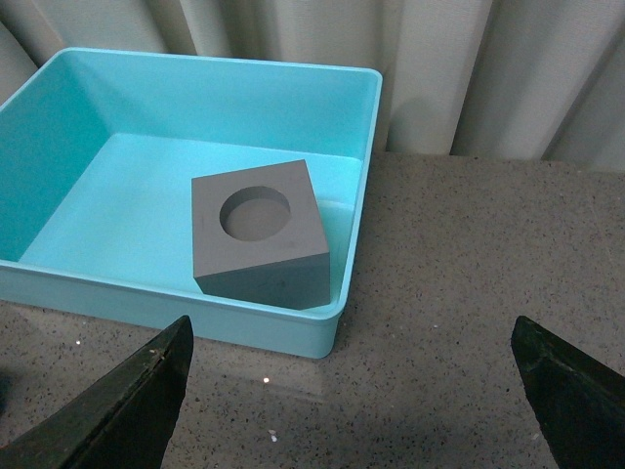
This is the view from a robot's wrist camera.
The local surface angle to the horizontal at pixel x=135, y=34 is 85°.
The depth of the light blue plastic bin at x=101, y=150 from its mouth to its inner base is 99 millimetres.
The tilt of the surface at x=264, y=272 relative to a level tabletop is 88°.
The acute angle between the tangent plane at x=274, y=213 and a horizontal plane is 3°.
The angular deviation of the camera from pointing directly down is 36°.
